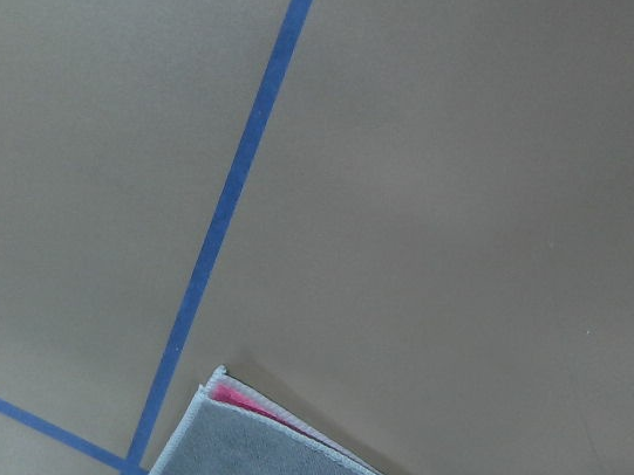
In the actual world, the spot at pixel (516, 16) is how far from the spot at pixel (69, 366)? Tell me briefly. That's roughly 12.8 inches.
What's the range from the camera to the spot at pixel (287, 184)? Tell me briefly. 11.5 inches from the camera.
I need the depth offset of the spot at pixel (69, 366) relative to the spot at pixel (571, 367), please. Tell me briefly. Around 2.4 inches, I think.
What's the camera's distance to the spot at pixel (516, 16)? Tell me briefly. About 10.0 inches.
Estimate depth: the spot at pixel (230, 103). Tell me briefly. Estimated at 11.3 inches.
